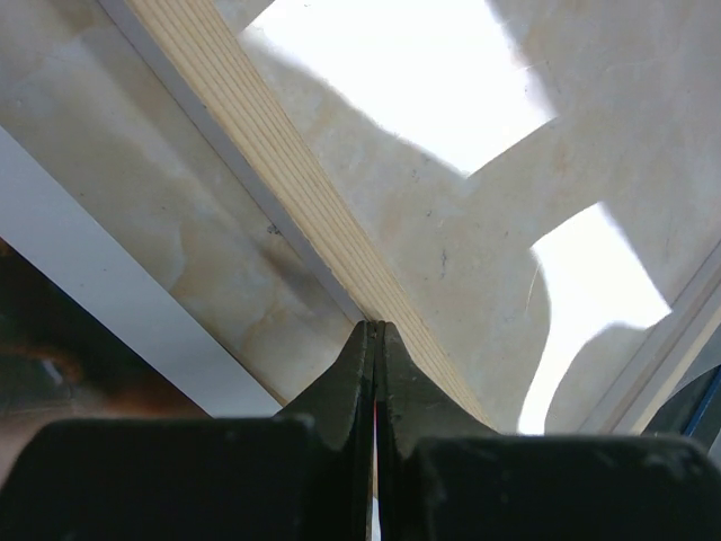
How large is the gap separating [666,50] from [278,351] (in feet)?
0.746

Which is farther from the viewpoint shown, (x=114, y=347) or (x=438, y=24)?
(x=438, y=24)

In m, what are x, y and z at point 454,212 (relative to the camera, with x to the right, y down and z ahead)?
(0.035, -0.022, 0.181)

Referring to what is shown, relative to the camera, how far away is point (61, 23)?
106 mm

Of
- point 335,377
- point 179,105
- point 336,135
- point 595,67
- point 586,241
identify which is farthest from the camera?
point 586,241

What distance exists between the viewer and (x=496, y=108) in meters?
0.179

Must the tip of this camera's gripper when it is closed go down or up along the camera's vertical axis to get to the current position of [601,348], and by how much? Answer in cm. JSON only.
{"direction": "down", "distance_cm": 2.4}

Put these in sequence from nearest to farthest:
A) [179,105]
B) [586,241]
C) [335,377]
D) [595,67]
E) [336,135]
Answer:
[335,377], [179,105], [336,135], [595,67], [586,241]

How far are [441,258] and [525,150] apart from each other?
5.7 centimetres

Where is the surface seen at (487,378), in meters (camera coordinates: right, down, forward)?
(0.057, 0.048, 0.217)

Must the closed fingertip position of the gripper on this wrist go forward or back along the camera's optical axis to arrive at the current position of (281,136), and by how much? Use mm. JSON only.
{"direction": "back", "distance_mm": 28}

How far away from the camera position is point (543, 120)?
19.4 centimetres

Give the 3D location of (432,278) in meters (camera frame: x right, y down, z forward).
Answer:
(0.027, 0.003, 0.184)

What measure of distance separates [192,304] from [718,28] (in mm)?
291

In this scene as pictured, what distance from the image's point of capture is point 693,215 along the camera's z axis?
282mm

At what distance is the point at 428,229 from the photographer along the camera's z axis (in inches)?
6.95

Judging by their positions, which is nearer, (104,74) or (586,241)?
(104,74)

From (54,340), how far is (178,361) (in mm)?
30

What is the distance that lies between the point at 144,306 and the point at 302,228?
4.5 centimetres

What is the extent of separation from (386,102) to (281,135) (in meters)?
0.048

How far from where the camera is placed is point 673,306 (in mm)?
296

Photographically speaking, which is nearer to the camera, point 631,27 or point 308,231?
point 308,231

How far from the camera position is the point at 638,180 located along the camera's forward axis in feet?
0.790

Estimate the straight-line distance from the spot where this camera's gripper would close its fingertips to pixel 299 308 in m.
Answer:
0.026

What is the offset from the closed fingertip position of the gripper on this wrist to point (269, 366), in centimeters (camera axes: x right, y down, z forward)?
(-3.3, 1.1, 0.6)

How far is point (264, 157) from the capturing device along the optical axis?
0.120 m

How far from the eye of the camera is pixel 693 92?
248 millimetres
